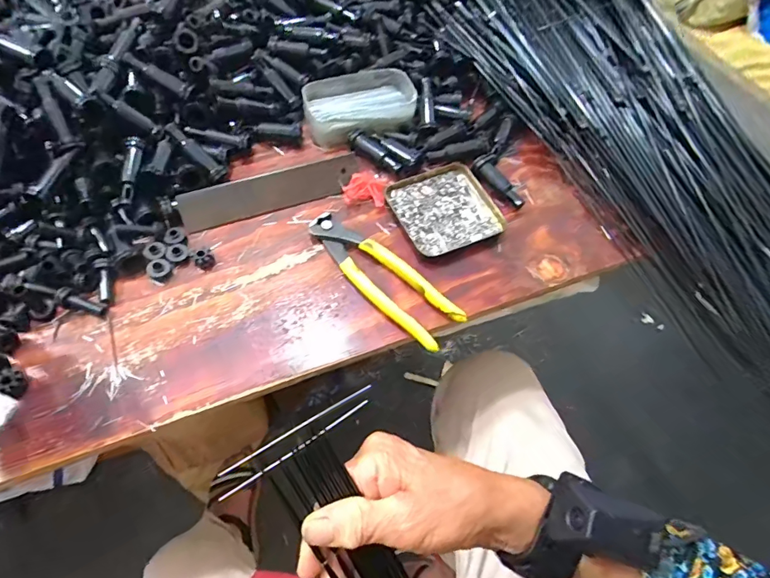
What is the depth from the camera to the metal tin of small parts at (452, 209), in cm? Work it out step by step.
Edge pixels: (400, 224), (487, 193)
Actual size parallel to the image plane ~ 9.4 cm
Size in the image = sqrt((487 - 400)**2 + (224 - 193)**2) = 92 px
Focal length ~ 440 px
Depth = focal length * actual size / size in the image = 440 * 9.4 / 92 = 45.0 cm
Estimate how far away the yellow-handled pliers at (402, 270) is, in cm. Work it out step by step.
Edge pixels: (309, 231), (437, 342)
Actual size parallel to the image plane ~ 15.4 cm
Size in the image = sqrt((437 - 309)**2 + (342 - 231)**2) = 169 px
Depth = focal length * actual size / size in the image = 440 * 15.4 / 169 = 40.1 cm
